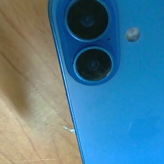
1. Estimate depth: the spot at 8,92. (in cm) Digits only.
10.4
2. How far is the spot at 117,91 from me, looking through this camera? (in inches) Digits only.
3.9
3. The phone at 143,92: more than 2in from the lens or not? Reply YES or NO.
YES
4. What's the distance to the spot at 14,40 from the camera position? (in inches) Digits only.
3.6
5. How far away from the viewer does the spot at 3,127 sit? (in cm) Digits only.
11.5
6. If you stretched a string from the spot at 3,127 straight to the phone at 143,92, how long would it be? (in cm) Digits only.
7.1
